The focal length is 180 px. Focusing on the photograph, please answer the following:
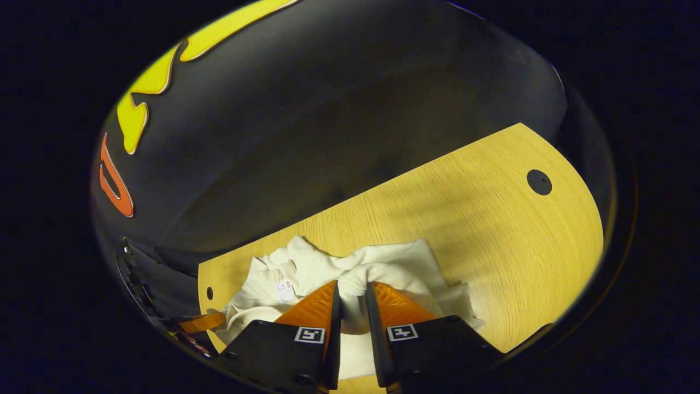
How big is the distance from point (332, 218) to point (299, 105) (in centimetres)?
21.6

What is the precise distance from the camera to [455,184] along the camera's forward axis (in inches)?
9.69

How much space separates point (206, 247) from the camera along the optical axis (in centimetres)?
37.8

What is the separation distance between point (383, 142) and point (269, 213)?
26.2 cm

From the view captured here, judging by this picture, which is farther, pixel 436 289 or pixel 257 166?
pixel 257 166

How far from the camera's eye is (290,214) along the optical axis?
34.2 centimetres

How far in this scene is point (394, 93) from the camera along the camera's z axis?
0.185 metres

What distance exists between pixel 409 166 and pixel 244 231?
0.399 metres

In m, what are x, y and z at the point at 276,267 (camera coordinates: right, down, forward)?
(-0.137, 0.138, 0.281)

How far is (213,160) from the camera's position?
0.200 m

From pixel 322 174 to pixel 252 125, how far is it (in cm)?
14.2

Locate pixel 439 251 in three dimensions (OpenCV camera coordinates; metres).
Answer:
(0.118, 0.076, 0.204)

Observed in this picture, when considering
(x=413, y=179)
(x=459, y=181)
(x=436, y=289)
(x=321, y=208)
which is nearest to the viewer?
(x=436, y=289)

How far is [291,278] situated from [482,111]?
0.483 m

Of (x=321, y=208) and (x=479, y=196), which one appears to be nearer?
(x=479, y=196)

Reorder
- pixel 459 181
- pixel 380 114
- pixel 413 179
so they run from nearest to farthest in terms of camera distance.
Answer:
1. pixel 380 114
2. pixel 459 181
3. pixel 413 179

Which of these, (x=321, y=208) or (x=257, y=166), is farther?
(x=321, y=208)

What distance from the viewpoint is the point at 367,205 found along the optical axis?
0.298 m

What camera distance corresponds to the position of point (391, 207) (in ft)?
0.904

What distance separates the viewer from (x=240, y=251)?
1.204 ft

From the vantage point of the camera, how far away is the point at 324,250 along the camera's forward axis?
0.280 meters

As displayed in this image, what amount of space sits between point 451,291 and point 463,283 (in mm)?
22

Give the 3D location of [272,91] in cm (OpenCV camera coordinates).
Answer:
(-9.4, -14.7, 15.2)
